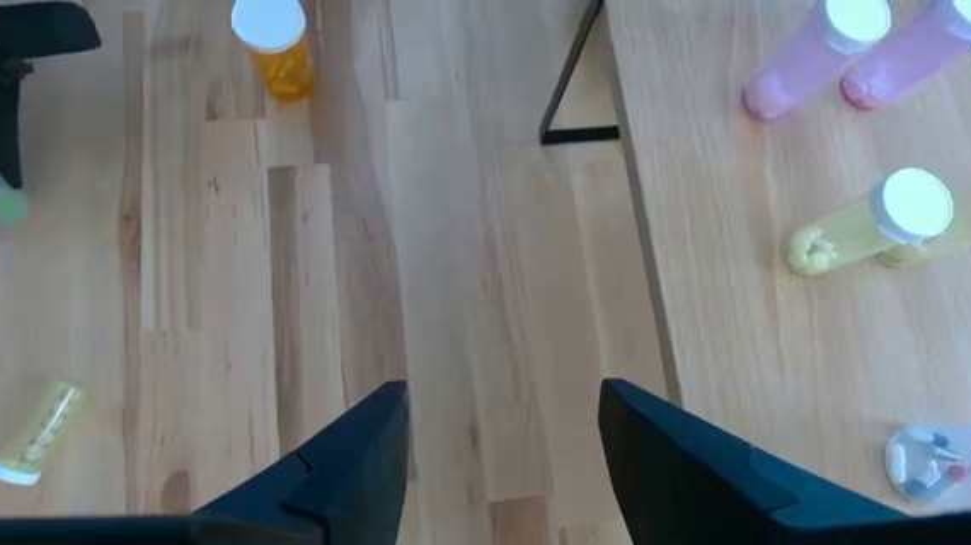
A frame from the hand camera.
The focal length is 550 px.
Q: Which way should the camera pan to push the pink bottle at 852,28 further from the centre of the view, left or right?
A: left
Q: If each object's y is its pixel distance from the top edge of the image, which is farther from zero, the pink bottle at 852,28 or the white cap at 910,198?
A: the white cap
